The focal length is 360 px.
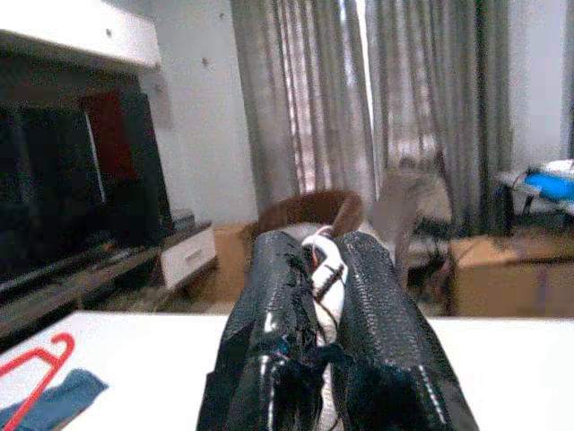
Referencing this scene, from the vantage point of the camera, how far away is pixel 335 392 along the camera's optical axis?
0.073 metres

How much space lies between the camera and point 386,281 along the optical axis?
0.237 feet

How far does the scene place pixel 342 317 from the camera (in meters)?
0.070

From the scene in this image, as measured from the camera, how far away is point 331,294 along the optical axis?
0.245 feet

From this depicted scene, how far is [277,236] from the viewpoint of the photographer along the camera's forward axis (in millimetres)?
91

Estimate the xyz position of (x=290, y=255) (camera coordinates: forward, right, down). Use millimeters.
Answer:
(82, 1, 10)

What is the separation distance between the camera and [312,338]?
2.51 inches

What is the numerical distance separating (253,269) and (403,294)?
32 millimetres

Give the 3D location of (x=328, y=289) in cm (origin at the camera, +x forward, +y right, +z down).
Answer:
(7.6, 0.9, 1.6)

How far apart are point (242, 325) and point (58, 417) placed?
54.0cm

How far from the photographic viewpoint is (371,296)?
6.8 cm

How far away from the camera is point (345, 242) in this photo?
3.39 inches

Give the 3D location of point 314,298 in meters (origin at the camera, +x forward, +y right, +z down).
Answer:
(0.073, 0.006, 0.018)

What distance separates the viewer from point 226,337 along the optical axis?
0.219 ft

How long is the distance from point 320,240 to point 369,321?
0.101 ft
